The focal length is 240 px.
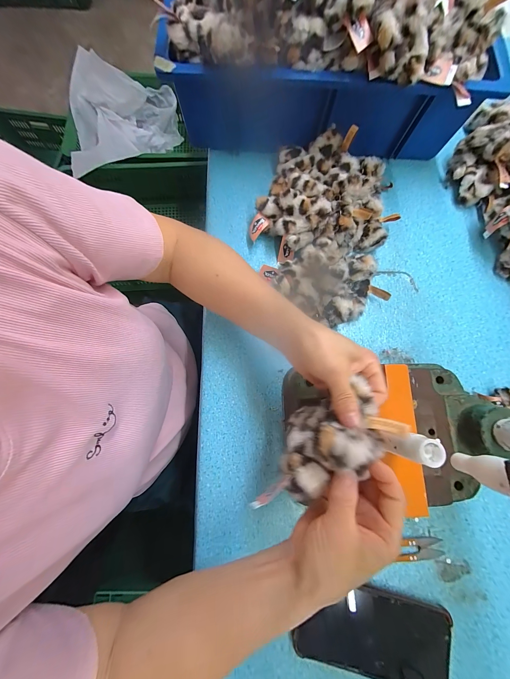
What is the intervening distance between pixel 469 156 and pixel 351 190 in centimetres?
24.5

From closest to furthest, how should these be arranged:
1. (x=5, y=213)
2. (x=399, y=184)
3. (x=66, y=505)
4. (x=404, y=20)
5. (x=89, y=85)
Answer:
(x=5, y=213) → (x=66, y=505) → (x=404, y=20) → (x=399, y=184) → (x=89, y=85)

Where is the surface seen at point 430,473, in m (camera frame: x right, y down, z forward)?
(0.199, 0.152, 0.274)

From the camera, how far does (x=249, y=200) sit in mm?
386

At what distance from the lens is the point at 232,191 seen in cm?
39.1

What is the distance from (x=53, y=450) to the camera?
0.174 m

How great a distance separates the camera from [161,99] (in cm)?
100.5

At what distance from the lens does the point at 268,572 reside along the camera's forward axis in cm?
20.3

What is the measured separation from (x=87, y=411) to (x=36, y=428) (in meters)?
0.041

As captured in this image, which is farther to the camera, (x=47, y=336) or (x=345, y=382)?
(x=345, y=382)

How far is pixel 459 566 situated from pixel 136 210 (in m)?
0.541

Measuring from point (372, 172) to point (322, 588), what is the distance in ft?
1.644

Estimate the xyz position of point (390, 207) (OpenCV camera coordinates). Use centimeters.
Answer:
(21.7, -21.2, 38.8)

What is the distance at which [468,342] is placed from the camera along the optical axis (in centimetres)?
35.2

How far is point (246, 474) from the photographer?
30.2 cm

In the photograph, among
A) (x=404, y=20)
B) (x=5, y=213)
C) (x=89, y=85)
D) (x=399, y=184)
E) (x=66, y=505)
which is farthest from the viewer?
(x=89, y=85)

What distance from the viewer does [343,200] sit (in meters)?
0.326

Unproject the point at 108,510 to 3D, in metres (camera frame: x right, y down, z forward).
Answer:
(-0.140, 0.164, 0.232)

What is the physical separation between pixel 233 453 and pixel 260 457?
0.034 meters

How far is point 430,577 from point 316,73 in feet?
2.041

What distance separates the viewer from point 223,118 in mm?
357

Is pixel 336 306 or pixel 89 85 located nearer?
pixel 336 306

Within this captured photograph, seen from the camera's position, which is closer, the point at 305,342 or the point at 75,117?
the point at 305,342
